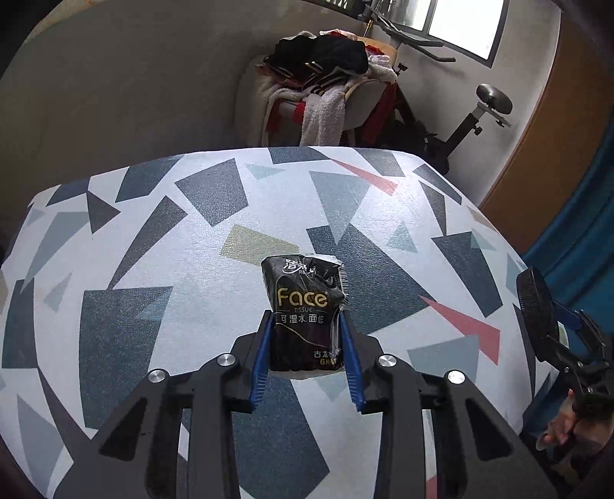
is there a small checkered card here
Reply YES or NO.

NO

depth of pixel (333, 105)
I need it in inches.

~27.0 in

